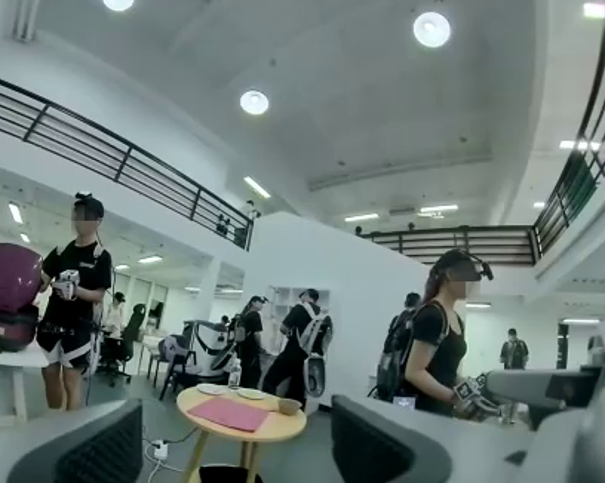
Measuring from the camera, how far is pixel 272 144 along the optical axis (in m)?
5.422

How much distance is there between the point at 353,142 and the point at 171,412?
6.166 m

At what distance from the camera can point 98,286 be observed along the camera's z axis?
3.038ft

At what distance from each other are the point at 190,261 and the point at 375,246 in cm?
365.6

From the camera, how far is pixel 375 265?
3549mm

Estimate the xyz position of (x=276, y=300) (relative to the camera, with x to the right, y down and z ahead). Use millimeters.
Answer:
(-437, 1025, 3833)

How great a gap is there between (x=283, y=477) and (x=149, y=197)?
4.020 m

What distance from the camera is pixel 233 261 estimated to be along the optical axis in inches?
174.86

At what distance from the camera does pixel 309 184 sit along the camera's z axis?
699.3 centimetres

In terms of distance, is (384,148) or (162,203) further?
(384,148)

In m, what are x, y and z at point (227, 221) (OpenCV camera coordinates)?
(-1.600, -0.476, 4.728)

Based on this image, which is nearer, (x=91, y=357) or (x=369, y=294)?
(x=91, y=357)

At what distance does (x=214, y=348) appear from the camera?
9.477 ft

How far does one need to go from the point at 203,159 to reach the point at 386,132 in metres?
3.999

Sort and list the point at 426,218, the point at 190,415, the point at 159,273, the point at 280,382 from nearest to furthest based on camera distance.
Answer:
the point at 190,415
the point at 280,382
the point at 159,273
the point at 426,218

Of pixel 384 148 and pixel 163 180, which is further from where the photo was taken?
pixel 384 148

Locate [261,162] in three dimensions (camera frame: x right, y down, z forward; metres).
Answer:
(-1.008, -2.133, 5.908)

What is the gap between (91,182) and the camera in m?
2.251

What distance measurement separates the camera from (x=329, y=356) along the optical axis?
10.417 feet

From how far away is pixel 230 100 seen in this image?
411.6cm

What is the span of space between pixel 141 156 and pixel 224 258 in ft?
8.036

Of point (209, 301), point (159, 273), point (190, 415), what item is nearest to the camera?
point (190, 415)

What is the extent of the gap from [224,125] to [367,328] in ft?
15.900
